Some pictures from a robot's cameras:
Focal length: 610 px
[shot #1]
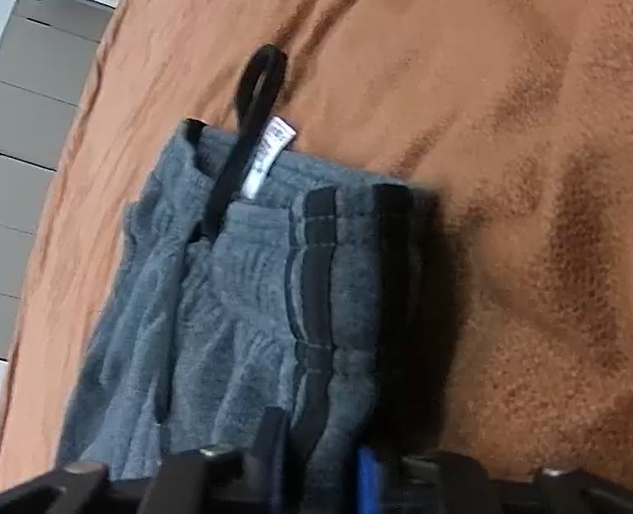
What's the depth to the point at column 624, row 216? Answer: 10.2 centimeters
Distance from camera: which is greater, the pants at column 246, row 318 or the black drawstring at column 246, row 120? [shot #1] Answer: the black drawstring
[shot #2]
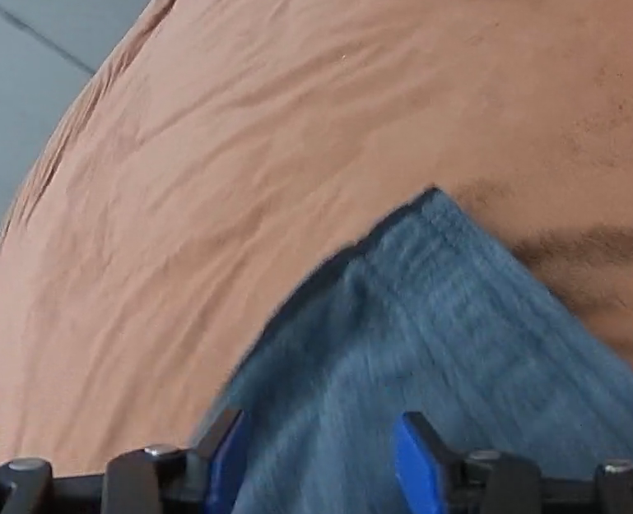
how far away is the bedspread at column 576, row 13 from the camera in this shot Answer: 26.2 centimeters
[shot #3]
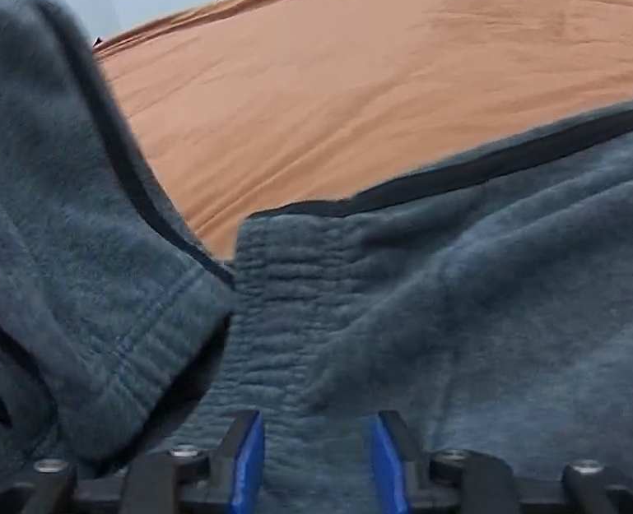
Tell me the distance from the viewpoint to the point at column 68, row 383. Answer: 15.4 centimeters
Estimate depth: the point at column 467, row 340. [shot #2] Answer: 17.2 centimeters
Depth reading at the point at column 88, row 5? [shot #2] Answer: 279.6 centimeters
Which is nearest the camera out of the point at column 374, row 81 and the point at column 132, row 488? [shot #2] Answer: the point at column 132, row 488
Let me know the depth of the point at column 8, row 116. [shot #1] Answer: 305.4 centimeters
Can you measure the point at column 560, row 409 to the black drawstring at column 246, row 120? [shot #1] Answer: 23.6 centimeters
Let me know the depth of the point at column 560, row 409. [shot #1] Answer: 11.3 centimeters
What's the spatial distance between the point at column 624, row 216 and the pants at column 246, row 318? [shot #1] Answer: 14.7 centimeters
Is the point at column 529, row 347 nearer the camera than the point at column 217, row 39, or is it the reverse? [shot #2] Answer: the point at column 529, row 347
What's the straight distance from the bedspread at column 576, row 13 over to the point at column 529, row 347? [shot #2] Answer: 19.0 centimeters
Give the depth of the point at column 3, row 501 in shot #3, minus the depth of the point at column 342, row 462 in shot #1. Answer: -3.5 centimeters
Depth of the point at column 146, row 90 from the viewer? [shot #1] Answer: 71.0 centimeters
